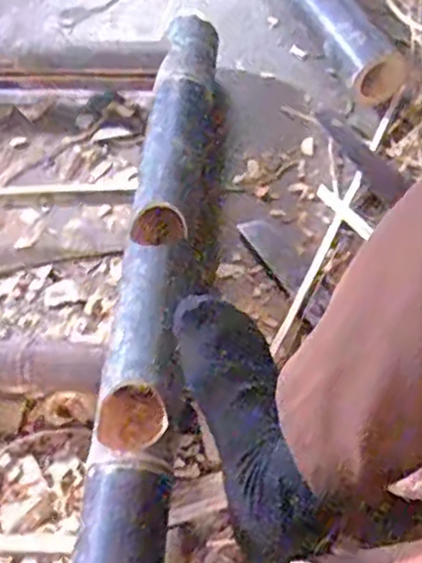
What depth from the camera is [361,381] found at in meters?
0.429

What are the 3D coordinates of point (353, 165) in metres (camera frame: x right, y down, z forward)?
(0.175, -0.142, 0.874)

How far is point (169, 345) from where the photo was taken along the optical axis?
0.619m

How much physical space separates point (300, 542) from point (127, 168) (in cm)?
49.9

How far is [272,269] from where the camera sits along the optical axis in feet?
2.624

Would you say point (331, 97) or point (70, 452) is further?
point (331, 97)

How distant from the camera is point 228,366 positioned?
61.3cm

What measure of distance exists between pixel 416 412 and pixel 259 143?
54.6 cm

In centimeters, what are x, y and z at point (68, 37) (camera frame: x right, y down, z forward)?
(-20.6, -35.5, 105.7)

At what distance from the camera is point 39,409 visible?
705mm

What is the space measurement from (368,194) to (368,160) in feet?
0.226

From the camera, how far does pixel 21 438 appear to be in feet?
2.264

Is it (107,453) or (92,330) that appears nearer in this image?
(107,453)

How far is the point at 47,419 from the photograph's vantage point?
27.68 inches

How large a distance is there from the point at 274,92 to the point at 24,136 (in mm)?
327

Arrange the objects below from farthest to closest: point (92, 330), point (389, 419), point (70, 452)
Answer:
point (92, 330) > point (70, 452) > point (389, 419)

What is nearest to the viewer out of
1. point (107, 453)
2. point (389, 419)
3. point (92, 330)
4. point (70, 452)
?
point (389, 419)

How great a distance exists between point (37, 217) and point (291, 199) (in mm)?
298

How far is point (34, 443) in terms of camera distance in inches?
27.13

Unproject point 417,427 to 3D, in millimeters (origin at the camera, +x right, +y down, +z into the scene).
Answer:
(121, 85, 416)

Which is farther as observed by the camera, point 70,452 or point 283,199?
point 283,199

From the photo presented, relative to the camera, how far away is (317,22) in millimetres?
961

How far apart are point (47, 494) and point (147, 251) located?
0.242 meters
